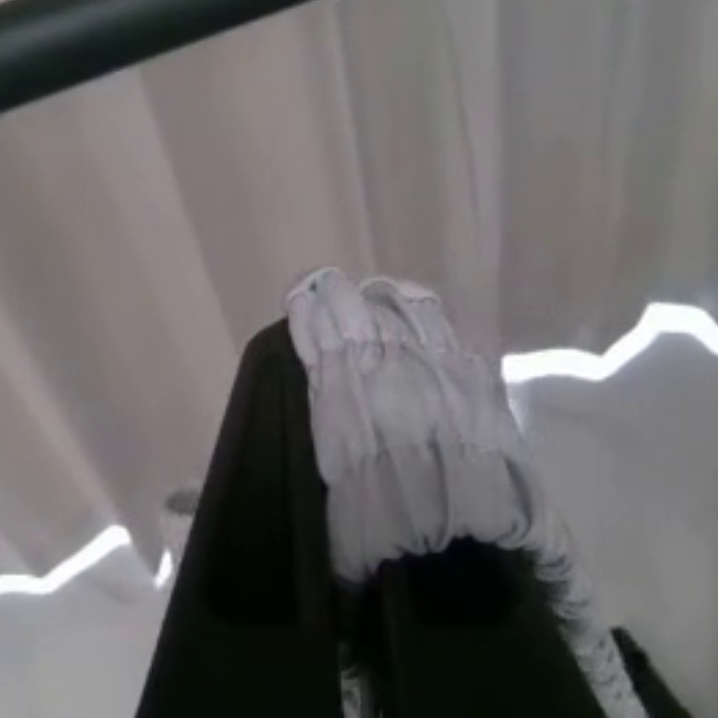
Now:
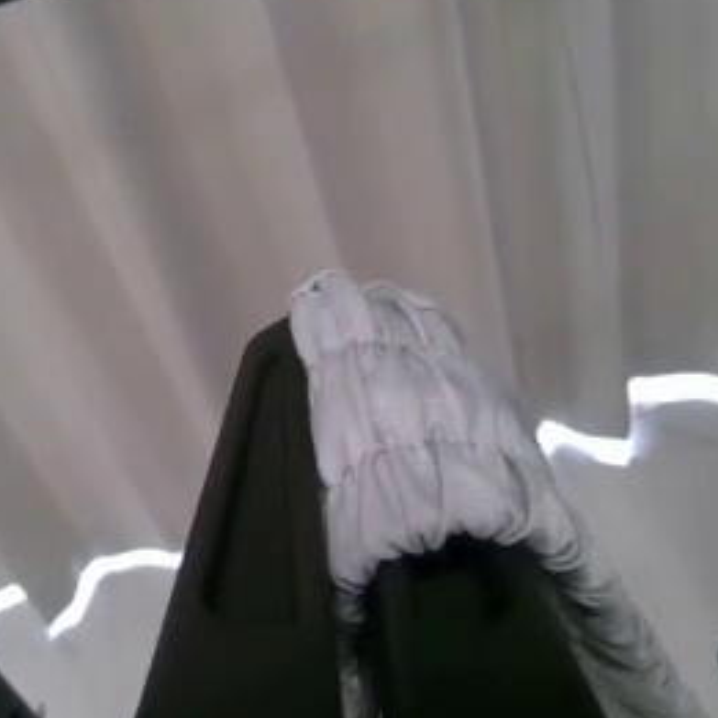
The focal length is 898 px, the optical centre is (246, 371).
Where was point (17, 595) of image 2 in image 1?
out of view
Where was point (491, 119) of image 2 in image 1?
[365, 108]
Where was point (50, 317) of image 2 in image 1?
out of view
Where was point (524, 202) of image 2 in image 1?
[400, 192]
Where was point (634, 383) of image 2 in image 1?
[507, 361]
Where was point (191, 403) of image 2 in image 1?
[46, 422]
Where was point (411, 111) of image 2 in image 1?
[279, 101]
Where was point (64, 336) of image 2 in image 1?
out of view
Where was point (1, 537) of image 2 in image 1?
out of view
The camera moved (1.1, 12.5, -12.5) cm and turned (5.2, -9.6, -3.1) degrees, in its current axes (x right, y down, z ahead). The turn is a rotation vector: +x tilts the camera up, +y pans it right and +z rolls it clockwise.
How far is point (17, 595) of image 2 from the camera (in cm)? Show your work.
In image 1: out of view, so can't triangulate
Estimated depth ≈ 155.6 cm
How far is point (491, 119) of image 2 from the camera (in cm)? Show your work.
In image 1: (365, 108)
Lens distortion: small
With the camera's turn undone = (365, 108) rotated by (-5.2, 9.6, 3.1) degrees = (531, 197)
Shift in y = 197 − 119 = 78 px
Pixels from centre = 197 − 371 = -174 px
Depth = (focal length × move down − pixels from centre × move ahead) ÷ shift = (898 × 12.5 − (-174) × (-12.5)) ÷ 78 = (11225 − 2175) ÷ 78 = 9050 ÷ 78 = 116.0 cm
